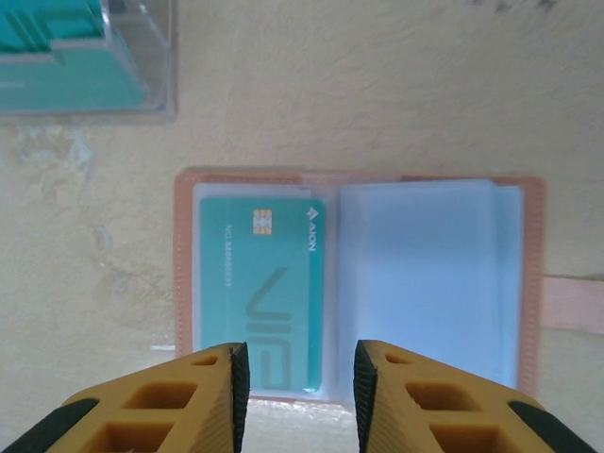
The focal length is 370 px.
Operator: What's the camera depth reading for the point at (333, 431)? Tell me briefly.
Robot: That's 172 millimetres.
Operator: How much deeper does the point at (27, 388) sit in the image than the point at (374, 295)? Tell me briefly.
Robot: 34 millimetres, approximately.
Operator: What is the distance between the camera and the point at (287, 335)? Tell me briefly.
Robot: Its depth is about 162 millimetres.
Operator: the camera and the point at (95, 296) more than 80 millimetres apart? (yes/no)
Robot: yes
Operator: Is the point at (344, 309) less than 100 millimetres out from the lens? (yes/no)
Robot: no
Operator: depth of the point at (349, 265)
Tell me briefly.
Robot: I'd say 162 millimetres.
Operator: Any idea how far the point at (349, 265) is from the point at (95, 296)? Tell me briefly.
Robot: Estimated: 127 millimetres.
